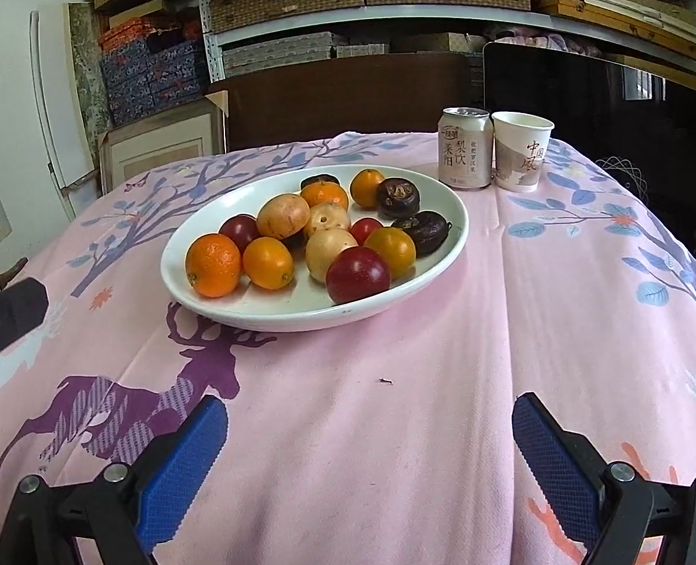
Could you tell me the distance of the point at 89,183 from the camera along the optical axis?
48.66 inches

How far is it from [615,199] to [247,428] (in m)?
0.43

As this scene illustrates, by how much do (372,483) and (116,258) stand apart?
37.9 cm

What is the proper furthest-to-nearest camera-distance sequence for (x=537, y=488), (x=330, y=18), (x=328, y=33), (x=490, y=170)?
(x=328, y=33), (x=330, y=18), (x=490, y=170), (x=537, y=488)

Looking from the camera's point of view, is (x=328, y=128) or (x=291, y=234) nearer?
(x=291, y=234)

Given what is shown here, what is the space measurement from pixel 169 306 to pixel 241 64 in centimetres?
117.9

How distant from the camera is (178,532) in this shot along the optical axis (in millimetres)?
129

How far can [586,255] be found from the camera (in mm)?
251

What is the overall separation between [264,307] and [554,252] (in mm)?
237

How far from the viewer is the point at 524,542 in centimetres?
10.7

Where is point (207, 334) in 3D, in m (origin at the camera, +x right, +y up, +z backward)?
(-0.102, -0.036, -0.243)

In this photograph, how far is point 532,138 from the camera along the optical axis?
1.060ft

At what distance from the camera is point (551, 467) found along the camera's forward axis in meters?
0.07

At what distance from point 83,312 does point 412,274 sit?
317mm

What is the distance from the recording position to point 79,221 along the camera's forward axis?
1.586ft

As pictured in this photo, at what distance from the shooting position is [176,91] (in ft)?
3.90

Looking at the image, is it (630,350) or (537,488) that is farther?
(630,350)

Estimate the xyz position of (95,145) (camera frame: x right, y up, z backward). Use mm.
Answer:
(-1132, 617, -1216)

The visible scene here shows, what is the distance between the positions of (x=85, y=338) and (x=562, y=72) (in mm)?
1239

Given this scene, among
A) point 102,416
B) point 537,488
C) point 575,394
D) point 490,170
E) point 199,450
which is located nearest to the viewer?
point 199,450

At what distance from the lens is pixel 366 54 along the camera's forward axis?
1016 millimetres

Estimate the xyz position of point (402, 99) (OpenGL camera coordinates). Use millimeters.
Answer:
(167, 593, -1041)
